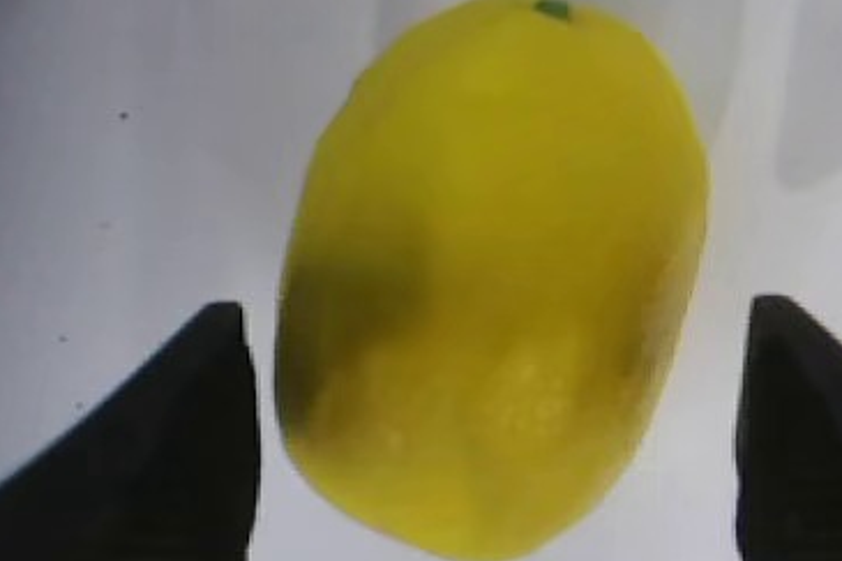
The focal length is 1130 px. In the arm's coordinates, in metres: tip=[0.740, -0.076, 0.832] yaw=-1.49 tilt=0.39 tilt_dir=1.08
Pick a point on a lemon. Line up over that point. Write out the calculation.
Lemon: pixel (494, 275)
Going straight down, the gripper lands at: (488, 376)
Error right in the image ~ 0.000 m
Error up in the image ~ 0.012 m
Image right, in the arm's axes = (cos(yaw), sin(yaw)) = (cos(-1.49), sin(-1.49)) = (0.081, -0.997)
Image up, in the arm's axes = (-sin(yaw), cos(yaw)) = (0.997, 0.081)
Move = error right * image right + error up * image up = 0.000 * (0.081, -0.997) + 0.012 * (0.997, 0.081) = (0.012, 0.001) m
Target = tip + move = (0.740, -0.076) + (0.012, 0.001) = (0.752, -0.075) m
Length of the move = sqrt(0.012**2 + 0.001**2) = 0.012 m
Lined up before the move (within 0.02 m)? 0.012 < 0.02, so yes
